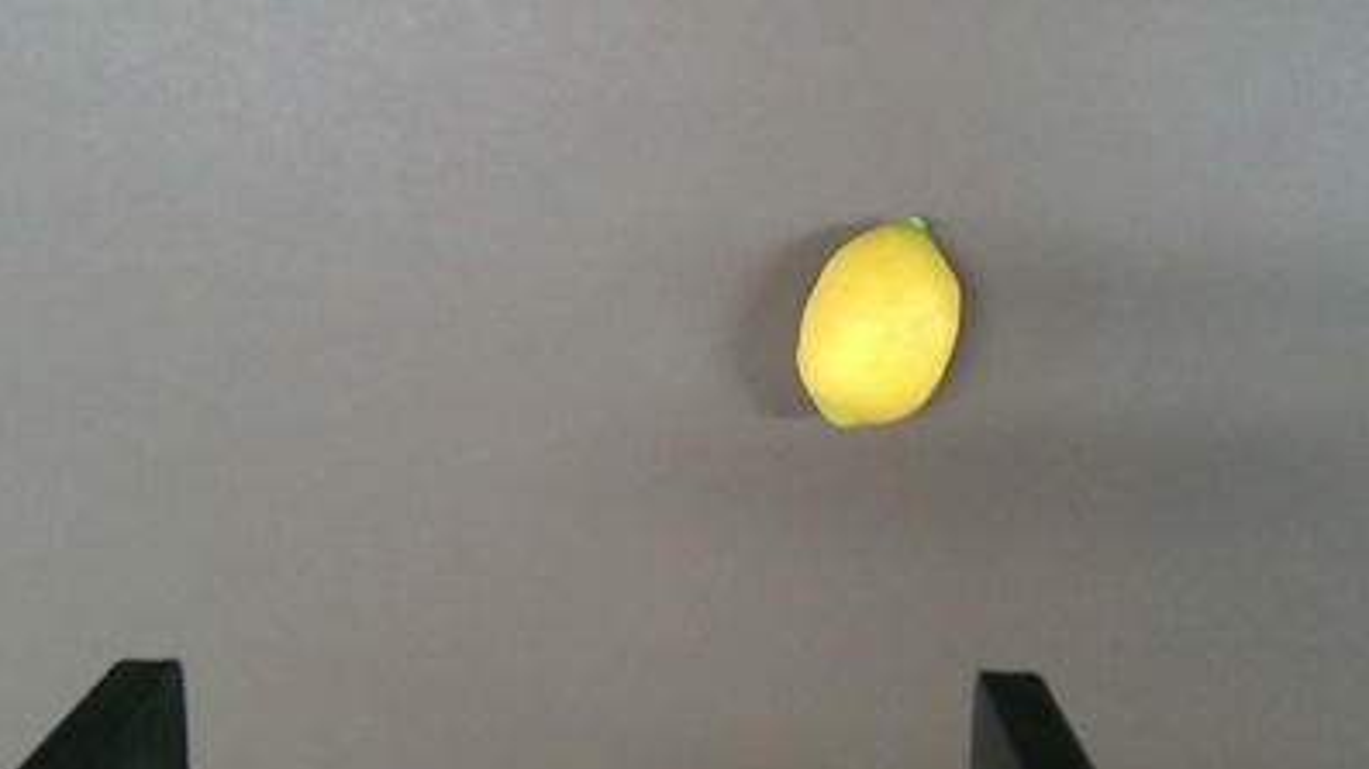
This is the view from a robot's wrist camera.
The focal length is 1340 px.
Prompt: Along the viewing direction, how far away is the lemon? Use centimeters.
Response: That's 54.4 centimeters.

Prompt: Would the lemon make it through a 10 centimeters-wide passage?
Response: yep

